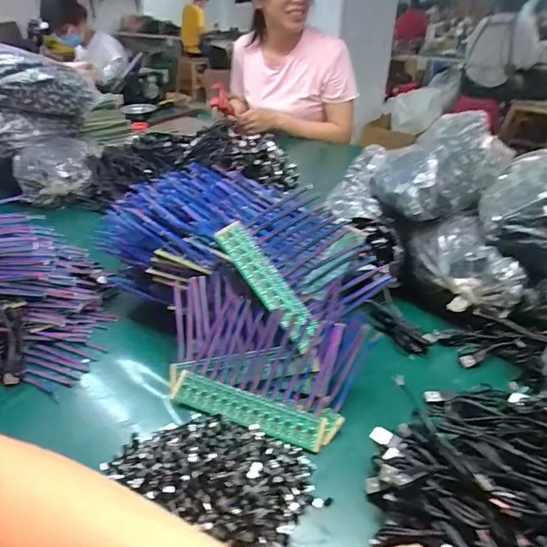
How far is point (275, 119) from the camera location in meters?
1.260

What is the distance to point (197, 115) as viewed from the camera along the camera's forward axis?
4.880ft

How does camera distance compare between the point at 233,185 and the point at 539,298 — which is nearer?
the point at 539,298

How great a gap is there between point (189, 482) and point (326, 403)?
15.3cm

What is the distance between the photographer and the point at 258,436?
1.393 feet

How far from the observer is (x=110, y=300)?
0.622 meters

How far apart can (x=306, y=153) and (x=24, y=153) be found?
28.74 inches

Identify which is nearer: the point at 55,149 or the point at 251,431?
the point at 251,431

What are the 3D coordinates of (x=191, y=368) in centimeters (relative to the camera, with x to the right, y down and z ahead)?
(-9.2, 10.6, 48.1)

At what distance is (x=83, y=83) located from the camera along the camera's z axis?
93.9 centimetres

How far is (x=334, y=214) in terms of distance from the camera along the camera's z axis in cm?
62.3

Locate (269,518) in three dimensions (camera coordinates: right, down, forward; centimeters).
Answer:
(-0.3, 20.3, 35.7)

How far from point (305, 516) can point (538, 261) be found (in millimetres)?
400

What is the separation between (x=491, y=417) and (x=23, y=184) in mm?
933

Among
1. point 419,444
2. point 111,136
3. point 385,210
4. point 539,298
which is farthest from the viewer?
point 111,136

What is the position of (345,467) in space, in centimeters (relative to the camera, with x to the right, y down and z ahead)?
(6.8, 18.1, 40.3)

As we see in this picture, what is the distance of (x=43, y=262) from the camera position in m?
0.535

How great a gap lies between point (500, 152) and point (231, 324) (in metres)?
0.525

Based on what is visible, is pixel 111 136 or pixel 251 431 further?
pixel 111 136

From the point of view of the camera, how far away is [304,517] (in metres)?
0.366

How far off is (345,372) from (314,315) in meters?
0.067

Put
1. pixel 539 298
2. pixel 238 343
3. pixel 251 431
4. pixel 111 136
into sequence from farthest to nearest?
1. pixel 111 136
2. pixel 539 298
3. pixel 238 343
4. pixel 251 431

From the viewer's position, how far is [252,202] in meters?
0.607
